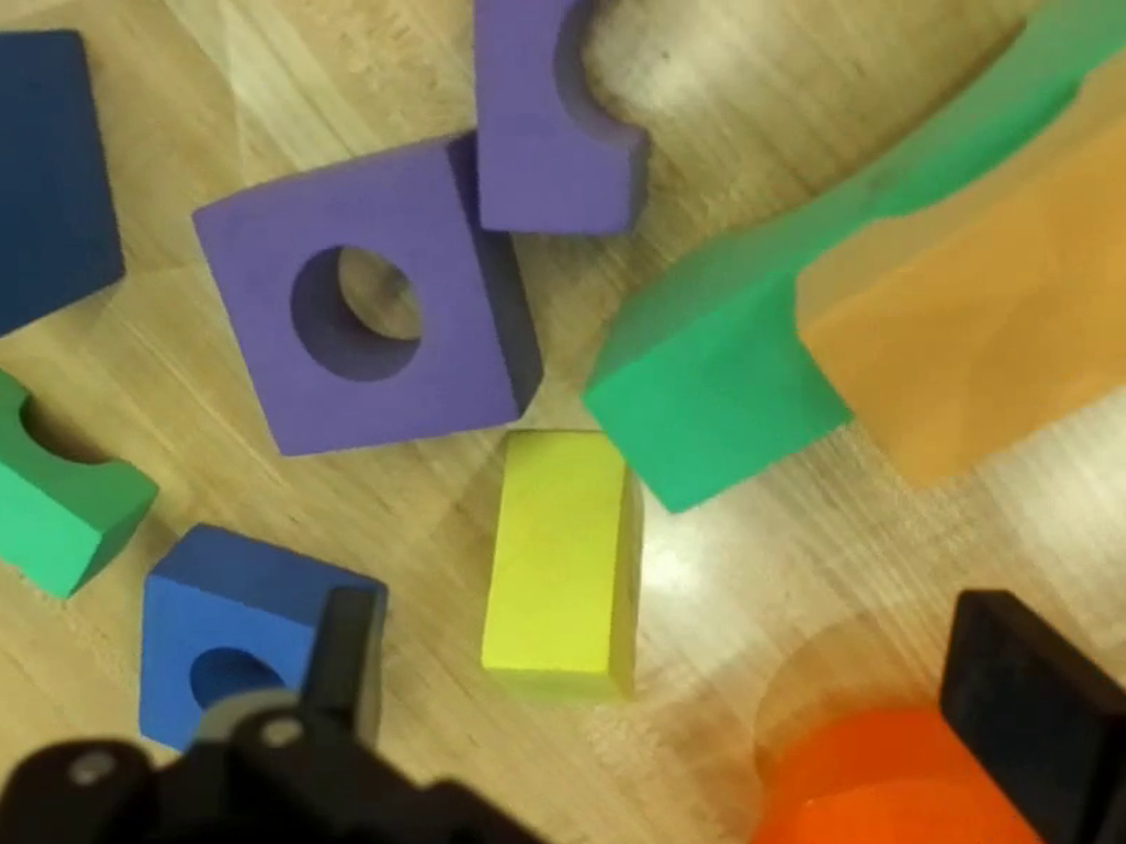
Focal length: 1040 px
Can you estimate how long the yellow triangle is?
8.3 centimeters.
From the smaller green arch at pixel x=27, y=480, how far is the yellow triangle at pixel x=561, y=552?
18.0 centimeters.
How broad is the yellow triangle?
4.6 centimeters.
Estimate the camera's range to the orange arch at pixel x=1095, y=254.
15.7 centimeters.
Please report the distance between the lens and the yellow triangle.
30.8 centimeters.
